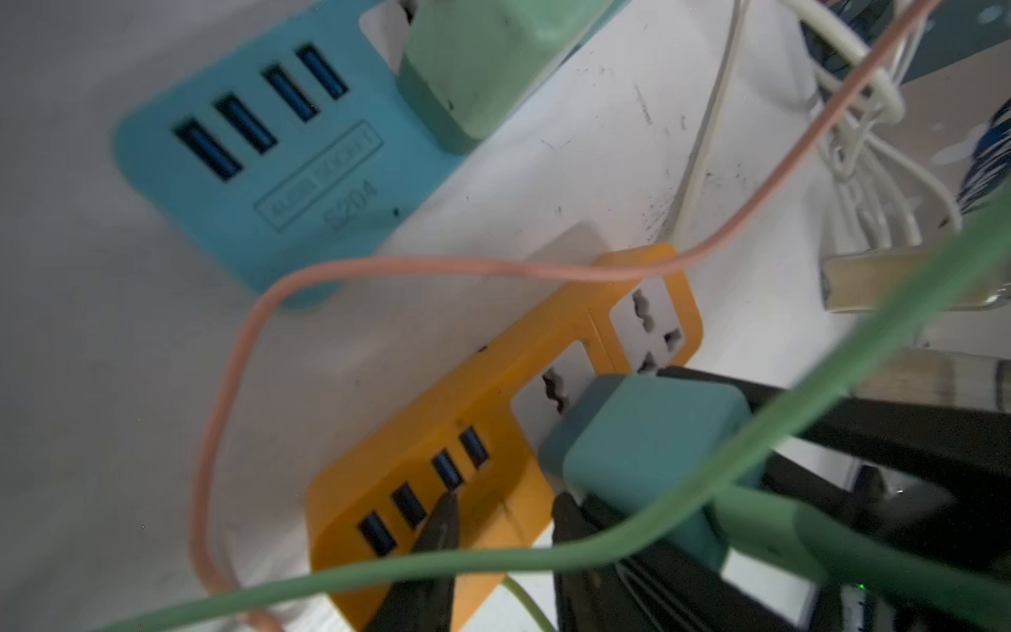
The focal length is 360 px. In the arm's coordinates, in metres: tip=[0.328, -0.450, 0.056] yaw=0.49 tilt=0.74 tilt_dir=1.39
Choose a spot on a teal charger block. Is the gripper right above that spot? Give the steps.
Teal charger block: at (286, 156)
Where the gripper would land: (487, 496)
Offset right in the image ≈ -0.053 m
Offset up in the image ≈ 0.083 m
Image right, in the arm's axes = (cos(yaw), sin(yaw)) = (cos(0.49), sin(0.49)) = (0.882, 0.471)
Image up, in the arm's axes = (-sin(yaw), cos(yaw)) = (-0.471, 0.882)
Move = offset right × image right + offset up × image up = -0.053 × (0.882, 0.471) + 0.083 × (-0.471, 0.882) = (-0.086, 0.048) m
New position = tip + move = (0.328, -0.450) + (-0.086, 0.048) = (0.242, -0.402) m
Length of the move = √((-0.086)² + 0.048²) = 0.098 m
Lined up (within 0.02 m)? 0.098 ≥ 0.02, so no
